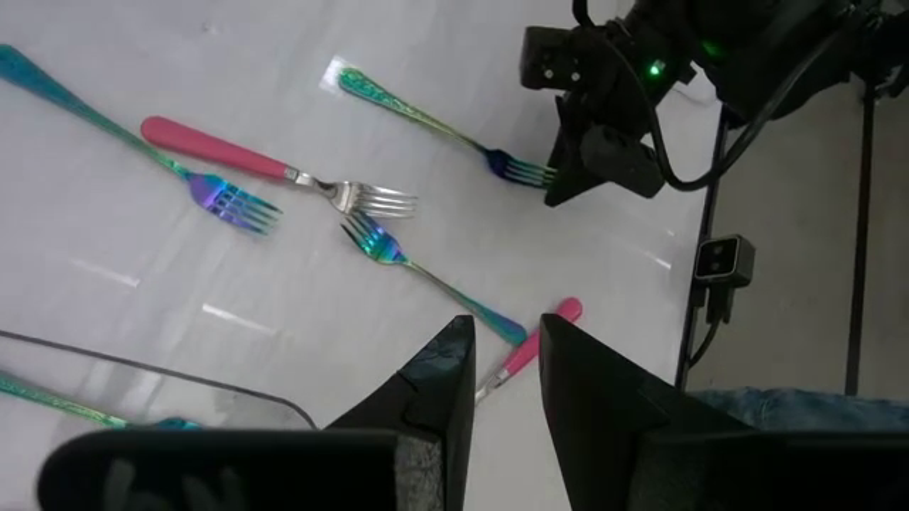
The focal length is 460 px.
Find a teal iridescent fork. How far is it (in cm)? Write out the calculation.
Position in the image: (374, 240)
Edges: (347, 220), (518, 344)
Size in pixels = √((518 - 347)² + (344 - 220)²) = 211 px
Physical size ≈ 17.0 cm
Depth = focal length · physical size / size in pixels = 460 · 17.0 / 211 = 37.1 cm
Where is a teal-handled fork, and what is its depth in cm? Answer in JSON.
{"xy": [23, 391], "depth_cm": 26.0}
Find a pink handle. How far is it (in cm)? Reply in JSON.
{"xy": [172, 135], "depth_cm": 31.1}
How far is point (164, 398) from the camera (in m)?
0.288
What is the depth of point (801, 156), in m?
1.982
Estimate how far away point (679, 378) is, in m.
0.442
